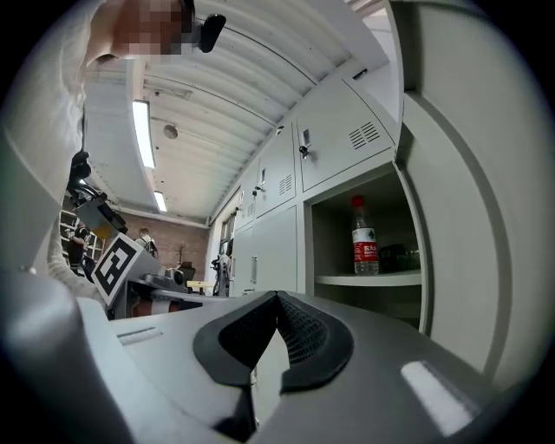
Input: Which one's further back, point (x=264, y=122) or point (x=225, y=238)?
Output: point (x=225, y=238)
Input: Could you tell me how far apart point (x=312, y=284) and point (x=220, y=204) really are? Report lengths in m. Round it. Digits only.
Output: 3.5
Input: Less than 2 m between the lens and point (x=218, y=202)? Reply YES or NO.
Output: NO
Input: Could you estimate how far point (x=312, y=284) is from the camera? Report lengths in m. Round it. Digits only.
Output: 0.3
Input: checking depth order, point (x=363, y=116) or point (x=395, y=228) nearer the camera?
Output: point (x=363, y=116)
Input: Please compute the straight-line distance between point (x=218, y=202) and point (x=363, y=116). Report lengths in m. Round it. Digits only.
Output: 3.7
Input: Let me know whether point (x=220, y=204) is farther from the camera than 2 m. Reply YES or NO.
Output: YES
